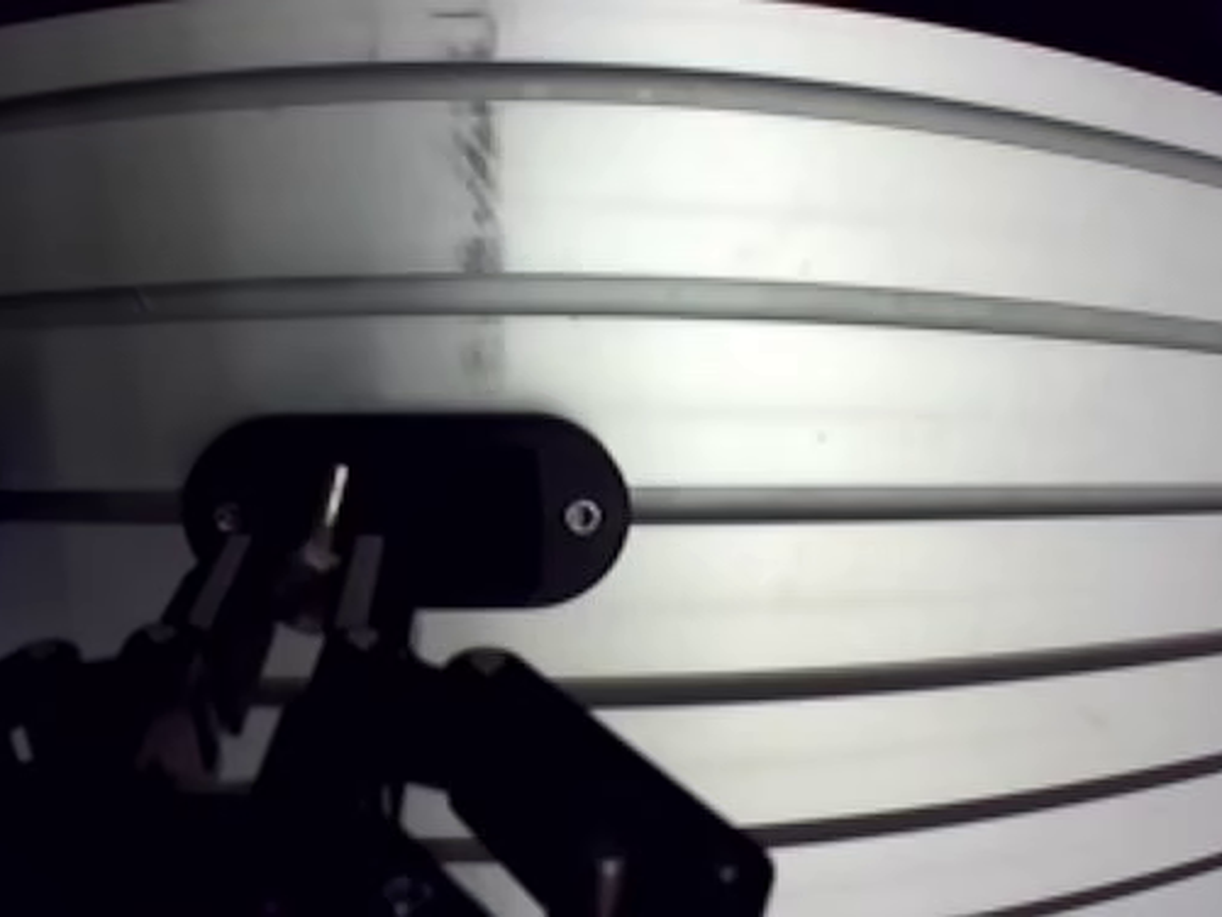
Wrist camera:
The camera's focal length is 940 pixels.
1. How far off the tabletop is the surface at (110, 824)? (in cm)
13.5 cm
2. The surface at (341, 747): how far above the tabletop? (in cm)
12.0 cm
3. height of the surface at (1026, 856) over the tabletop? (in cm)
0.0 cm
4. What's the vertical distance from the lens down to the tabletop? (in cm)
21.5 cm
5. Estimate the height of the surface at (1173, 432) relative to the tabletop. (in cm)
0.0 cm
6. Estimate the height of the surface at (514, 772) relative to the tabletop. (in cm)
10.9 cm
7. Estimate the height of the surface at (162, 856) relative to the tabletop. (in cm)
13.9 cm
